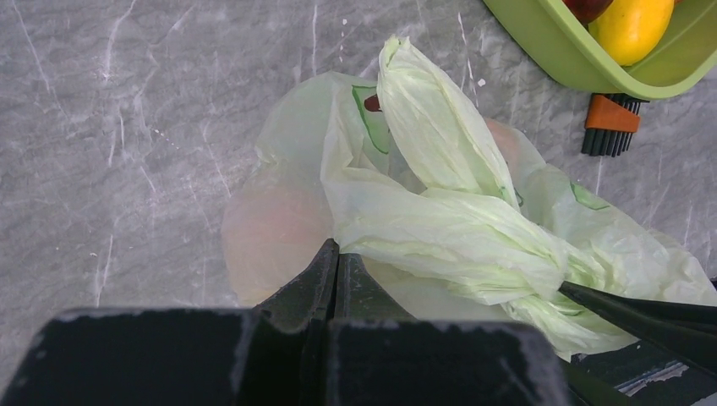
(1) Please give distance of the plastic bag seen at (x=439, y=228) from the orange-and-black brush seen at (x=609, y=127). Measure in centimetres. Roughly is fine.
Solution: I get 29 centimetres.
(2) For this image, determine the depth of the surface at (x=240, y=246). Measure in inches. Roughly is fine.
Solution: The depth is 10 inches.
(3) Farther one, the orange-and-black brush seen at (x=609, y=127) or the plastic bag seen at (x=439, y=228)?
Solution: The orange-and-black brush is the more distant one.
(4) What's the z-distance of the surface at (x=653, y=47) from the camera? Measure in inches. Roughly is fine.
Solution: 12 inches, roughly.
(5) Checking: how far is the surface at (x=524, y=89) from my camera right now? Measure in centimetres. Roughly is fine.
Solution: The depth is 33 centimetres.
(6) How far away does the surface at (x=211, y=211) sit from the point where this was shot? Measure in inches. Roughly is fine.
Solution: Roughly 11 inches.
